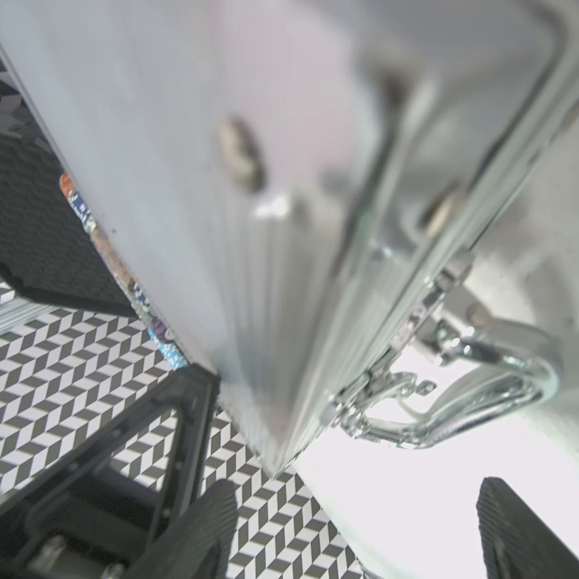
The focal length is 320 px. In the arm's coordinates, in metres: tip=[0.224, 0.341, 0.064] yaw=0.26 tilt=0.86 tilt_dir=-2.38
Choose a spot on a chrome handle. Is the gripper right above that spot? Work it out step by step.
Chrome handle: at (481, 401)
Where the gripper would land: (452, 356)
Gap right in the image ≈ 0.015 m
Gap up in the image ≈ -0.006 m
Image right, in the arm's axes = (cos(yaw), sin(yaw)) = (cos(0.26), sin(0.26)) = (0.966, 0.257)
Image up, in the arm's axes = (-sin(yaw), cos(yaw)) = (-0.257, 0.966)
Move = gap right · image right + gap up · image up = 0.015 · (0.966, 0.257) + (-0.006) · (-0.257, 0.966) = (0.016, -0.002) m
Target = tip + move = (0.224, 0.341) + (0.016, -0.002) = (0.240, 0.339) m
Distance to move = √(0.016² + (-0.002)²) = 0.016 m
Lined up (within 0.02 m)? 0.016 < 0.02, so yes
